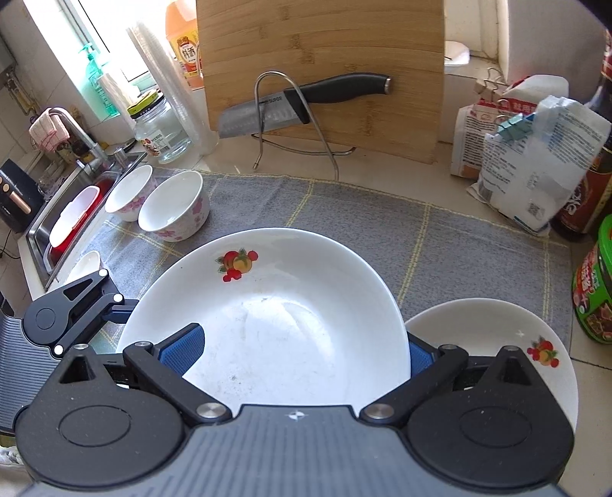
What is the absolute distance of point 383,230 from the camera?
293mm

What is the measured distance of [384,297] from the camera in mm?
124

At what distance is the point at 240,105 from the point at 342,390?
379mm

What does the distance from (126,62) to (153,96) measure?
44.7 cm

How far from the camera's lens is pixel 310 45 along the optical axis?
25.2cm

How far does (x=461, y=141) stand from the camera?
10.37 inches

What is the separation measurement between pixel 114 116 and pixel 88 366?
95.5 centimetres

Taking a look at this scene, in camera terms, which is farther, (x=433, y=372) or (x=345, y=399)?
(x=345, y=399)

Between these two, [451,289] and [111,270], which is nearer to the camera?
[451,289]

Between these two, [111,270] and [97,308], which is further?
[111,270]

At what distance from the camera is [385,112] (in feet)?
0.83

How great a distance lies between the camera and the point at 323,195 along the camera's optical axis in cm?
34.6

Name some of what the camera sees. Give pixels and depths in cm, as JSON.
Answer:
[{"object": "stacked plate", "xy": [493, 337], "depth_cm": 18.6}, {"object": "carried fruit-print plate", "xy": [267, 317], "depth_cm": 16.5}]

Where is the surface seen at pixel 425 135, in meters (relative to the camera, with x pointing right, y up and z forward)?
(0.128, 0.125, 0.241)

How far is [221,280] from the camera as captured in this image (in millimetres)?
178

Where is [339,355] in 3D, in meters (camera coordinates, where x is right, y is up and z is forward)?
(0.022, -0.047, 0.138)

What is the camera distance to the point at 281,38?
0.868 feet

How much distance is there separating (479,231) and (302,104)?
0.791 feet
